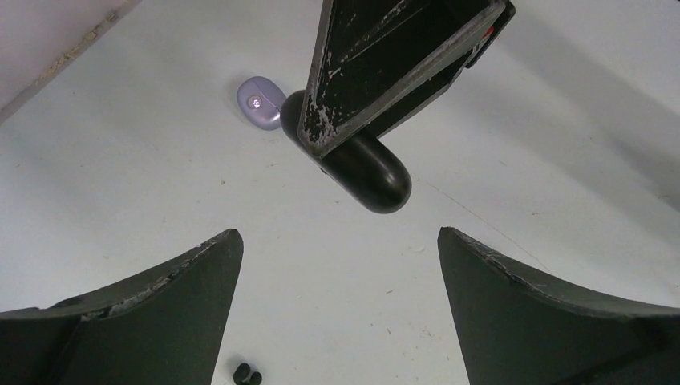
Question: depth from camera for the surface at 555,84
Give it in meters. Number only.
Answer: 0.397

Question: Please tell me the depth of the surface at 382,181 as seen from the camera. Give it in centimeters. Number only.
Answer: 13.3

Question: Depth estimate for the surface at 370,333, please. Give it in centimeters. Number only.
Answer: 34.2

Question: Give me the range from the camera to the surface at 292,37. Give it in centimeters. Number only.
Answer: 41.7

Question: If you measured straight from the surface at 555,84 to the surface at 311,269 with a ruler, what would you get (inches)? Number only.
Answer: 13.7

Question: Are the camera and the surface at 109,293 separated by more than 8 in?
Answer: nope

